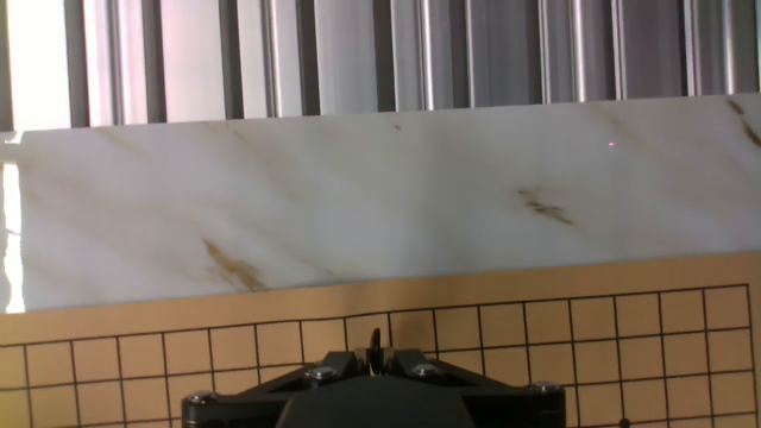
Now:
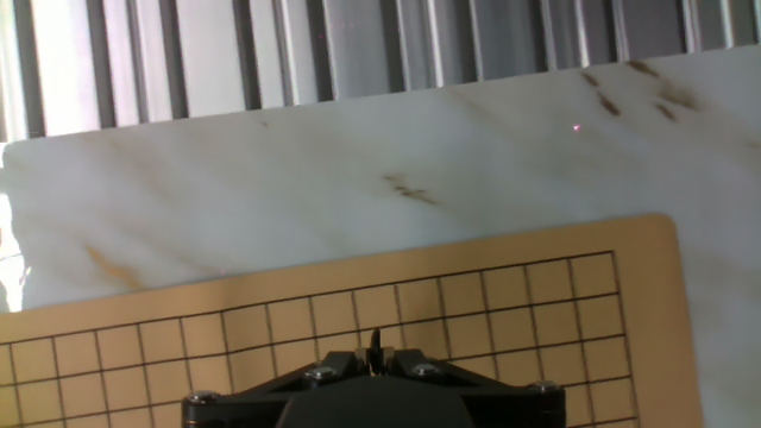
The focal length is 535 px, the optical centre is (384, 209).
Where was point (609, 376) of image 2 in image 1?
[733, 410]
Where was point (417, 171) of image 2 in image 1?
[553, 188]
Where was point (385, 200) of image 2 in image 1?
[517, 215]
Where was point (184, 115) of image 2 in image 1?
[314, 113]
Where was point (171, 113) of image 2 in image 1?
[301, 109]
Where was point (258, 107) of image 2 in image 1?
[392, 109]
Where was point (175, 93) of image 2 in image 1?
[307, 88]
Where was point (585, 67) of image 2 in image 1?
[730, 94]
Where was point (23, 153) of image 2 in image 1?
[143, 139]
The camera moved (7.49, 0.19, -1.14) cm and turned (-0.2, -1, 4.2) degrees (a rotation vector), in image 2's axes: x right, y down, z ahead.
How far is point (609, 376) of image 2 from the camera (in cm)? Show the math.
Same point in image 1: (733, 410)
Lens distortion: small
Corrected for the turn = (733, 410) rotated by (0.2, 1, -4.2) degrees = (760, 384)
Parallax in x = 760 - 609 = 151 px
Pixels from centre = 760 - 384 = 376 px
Depth = (focal length * move right - pixels from centre * move ahead) / parallax = (535 * 7.49 - 376 * (-1.14)) / 151 = (4007.15 - (-428.64)) / 151 = 4435.79 / 151 = 29.4 cm
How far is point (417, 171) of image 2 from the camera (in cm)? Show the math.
Same point in image 1: (553, 188)
Lens distortion: small
Corrected for the turn = (553, 188) rotated by (0.2, 1, -4.2) degrees = (561, 173)
Parallax in x = 561 - 417 = 144 px
Pixels from centre = 561 - 384 = 177 px
Depth = (focal length * move right - pixels from centre * move ahead) / parallax = (535 * 7.49 - 177 * (-1.14)) / 144 = (4007.15 - (-201.78)) / 144 = 4208.93 / 144 = 29.2 cm
